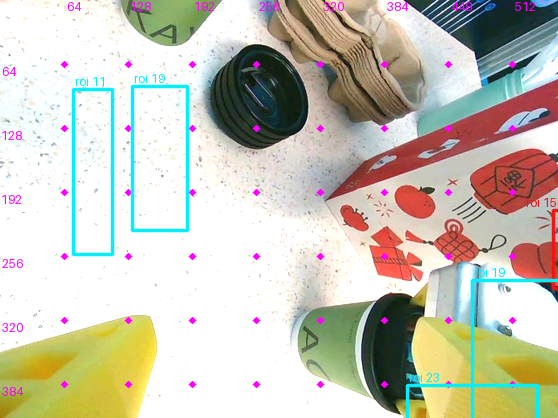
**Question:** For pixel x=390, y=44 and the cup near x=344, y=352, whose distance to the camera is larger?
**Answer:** pixel x=390, y=44

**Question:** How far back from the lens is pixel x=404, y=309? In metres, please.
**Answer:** about 0.249 meters

